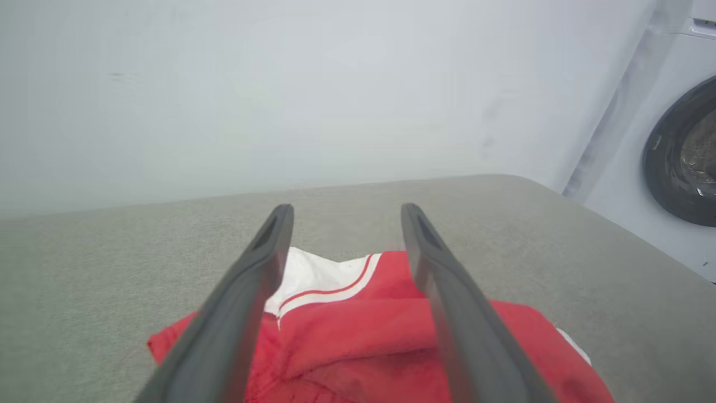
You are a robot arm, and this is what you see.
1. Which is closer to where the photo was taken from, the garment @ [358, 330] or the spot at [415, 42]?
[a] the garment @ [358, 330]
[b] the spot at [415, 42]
a
